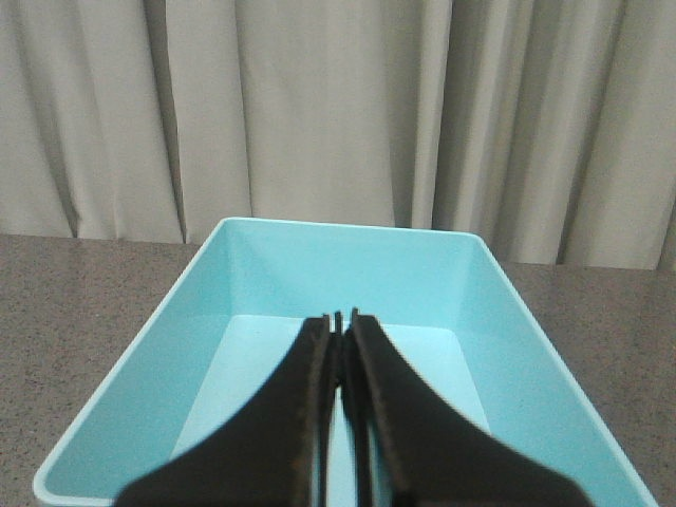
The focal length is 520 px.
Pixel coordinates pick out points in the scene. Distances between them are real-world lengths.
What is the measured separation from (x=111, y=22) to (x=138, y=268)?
0.273 m

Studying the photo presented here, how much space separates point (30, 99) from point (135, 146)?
13.7 centimetres

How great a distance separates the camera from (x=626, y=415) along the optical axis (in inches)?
16.18

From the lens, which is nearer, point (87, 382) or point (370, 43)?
point (87, 382)

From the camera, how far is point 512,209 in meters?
0.701

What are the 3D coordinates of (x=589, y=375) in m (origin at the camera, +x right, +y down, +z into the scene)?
(0.221, 0.128, 0.460)

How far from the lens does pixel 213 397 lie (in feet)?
1.296

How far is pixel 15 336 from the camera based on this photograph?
464mm

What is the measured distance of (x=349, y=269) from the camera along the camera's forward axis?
0.489m

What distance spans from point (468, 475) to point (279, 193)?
0.619 metres

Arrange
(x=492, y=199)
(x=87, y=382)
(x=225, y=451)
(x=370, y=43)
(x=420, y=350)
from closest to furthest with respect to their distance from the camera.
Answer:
(x=225, y=451) → (x=87, y=382) → (x=420, y=350) → (x=370, y=43) → (x=492, y=199)

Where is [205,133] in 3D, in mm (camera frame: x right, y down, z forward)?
(-156, -113, 608)

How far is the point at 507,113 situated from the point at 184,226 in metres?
0.439

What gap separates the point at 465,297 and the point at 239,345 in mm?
210

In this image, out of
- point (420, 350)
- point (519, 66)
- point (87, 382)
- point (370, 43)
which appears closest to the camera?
point (87, 382)

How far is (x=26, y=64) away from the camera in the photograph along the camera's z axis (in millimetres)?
612

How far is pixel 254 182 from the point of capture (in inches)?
26.02

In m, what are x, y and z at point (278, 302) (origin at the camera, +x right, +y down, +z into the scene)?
(-0.059, 0.071, 0.506)

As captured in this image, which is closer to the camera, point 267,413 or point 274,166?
point 267,413

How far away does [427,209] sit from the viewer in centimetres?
67.1

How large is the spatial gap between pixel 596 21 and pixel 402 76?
21.9 cm

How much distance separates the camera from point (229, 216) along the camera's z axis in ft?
2.139

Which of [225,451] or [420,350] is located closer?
[225,451]
